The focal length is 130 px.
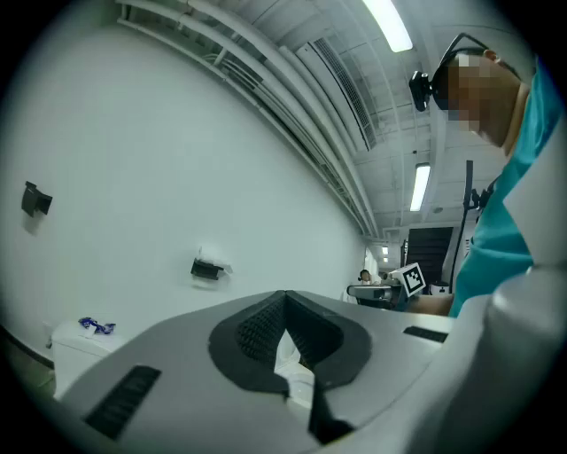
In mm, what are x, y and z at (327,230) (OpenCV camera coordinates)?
(659, 78, 1989)

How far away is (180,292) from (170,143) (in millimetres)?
898

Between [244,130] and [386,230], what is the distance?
412.8 centimetres

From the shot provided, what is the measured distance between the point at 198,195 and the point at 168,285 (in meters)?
0.562

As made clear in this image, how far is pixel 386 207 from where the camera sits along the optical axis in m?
2.559

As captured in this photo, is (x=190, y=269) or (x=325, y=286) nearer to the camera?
(x=190, y=269)

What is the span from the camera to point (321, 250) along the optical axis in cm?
181.8

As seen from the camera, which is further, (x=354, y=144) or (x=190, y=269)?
(x=354, y=144)

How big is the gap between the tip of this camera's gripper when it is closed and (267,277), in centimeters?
107.5

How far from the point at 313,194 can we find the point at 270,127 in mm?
973

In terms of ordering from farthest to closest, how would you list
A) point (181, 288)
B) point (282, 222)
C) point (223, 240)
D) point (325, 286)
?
point (325, 286) > point (282, 222) > point (223, 240) > point (181, 288)

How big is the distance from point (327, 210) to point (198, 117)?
6.347 feet

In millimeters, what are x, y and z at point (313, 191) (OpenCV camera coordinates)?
(390, -471, 1750)

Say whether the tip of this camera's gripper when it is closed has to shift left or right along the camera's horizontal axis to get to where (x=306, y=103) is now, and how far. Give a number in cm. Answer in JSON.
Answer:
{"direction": "right", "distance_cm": 19.8}

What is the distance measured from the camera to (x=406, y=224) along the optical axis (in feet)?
9.119

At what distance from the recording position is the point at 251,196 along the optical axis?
1.031 meters

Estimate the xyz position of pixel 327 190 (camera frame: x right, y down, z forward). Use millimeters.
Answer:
(706, -587, 2096)

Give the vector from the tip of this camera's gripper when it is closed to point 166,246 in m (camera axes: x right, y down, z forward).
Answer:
(-0.658, 0.058, 0.480)

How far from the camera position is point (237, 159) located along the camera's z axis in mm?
950

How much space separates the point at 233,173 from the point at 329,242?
167.5cm

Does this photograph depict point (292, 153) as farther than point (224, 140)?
Yes

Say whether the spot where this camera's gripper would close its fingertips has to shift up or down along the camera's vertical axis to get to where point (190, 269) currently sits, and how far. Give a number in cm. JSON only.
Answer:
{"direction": "down", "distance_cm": 20.3}

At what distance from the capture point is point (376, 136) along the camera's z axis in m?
1.212

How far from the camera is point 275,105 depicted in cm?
106.5

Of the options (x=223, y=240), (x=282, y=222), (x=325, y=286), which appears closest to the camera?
(x=223, y=240)

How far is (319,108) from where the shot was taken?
3.230 ft

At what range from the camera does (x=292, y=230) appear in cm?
139.1
